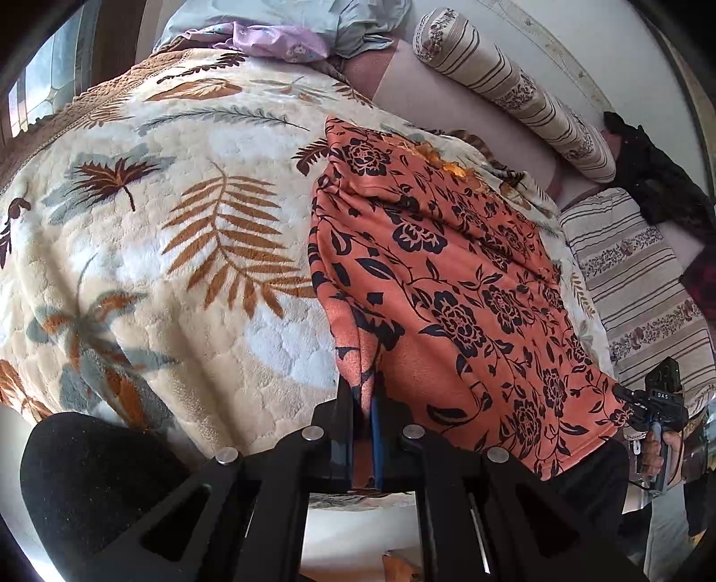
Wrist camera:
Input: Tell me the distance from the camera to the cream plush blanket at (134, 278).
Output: 147 mm
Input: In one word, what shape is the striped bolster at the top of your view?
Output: Cylindrical
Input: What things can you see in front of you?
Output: Floral cloth, leaf-patterned blanket, striped cushions, bunched-up fabrics, grippers, a hand
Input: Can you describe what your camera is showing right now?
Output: My black gripper is holding the edge of a coral-coloured cloth with dark flowers, which lies over a cream leaf-patterned blanket, with cushions behind it and another handheld device gripping the cloth on the right.
